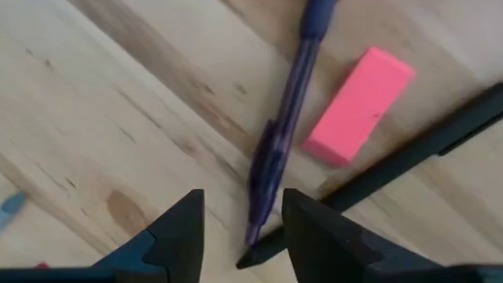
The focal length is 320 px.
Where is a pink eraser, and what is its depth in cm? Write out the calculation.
Location: (359, 104)
Opposite edges: (319, 160), (394, 57)
Size in the image = sqrt((394 - 319)^2 + (160 - 57)^2) = 127 px
Actual size ≈ 5.1 cm
Distance = focal length * actual size / size in the image = 320 * 5.1 / 127 = 12.9 cm
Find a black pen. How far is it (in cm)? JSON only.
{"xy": [424, 147], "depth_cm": 13.1}
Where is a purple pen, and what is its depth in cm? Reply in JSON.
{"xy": [288, 110], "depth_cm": 13.6}
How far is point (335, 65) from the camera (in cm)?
13.1
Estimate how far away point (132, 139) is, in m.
0.151
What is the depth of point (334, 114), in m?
0.133
